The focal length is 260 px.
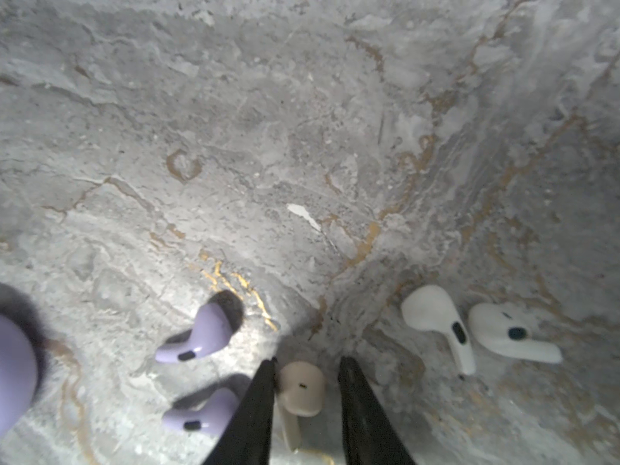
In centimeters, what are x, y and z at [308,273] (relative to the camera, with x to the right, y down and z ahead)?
(-0.1, 1.4, 9.9)

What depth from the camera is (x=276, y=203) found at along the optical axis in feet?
0.326

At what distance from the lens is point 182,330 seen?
10.4 centimetres

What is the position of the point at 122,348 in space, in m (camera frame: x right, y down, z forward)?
(-0.077, 0.044, 0.107)

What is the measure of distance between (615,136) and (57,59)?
0.696ft

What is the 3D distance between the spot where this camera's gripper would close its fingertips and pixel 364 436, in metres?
0.035

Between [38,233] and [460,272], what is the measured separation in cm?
17.0

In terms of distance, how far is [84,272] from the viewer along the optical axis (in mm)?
107

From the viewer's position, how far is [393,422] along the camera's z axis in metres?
0.099

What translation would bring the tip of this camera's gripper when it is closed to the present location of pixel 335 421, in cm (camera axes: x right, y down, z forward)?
(1.1, 1.9, 0.5)

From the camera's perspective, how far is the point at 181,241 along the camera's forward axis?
4.06 inches

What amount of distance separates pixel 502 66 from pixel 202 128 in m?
0.112

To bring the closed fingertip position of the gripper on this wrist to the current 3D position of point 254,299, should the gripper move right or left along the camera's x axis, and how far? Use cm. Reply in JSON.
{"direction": "left", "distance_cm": 2.0}

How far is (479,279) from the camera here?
9.4cm

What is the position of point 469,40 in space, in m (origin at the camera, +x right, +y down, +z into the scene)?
(0.057, -0.064, 0.091)

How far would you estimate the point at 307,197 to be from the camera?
0.098 m

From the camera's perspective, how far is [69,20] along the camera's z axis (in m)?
0.104

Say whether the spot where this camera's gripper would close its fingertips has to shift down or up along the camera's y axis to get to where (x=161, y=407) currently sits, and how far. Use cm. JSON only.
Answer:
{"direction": "down", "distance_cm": 1.8}

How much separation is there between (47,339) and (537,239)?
0.642 feet

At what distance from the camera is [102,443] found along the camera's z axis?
109mm

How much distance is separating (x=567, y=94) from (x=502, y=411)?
0.350 feet

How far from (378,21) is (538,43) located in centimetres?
5.6
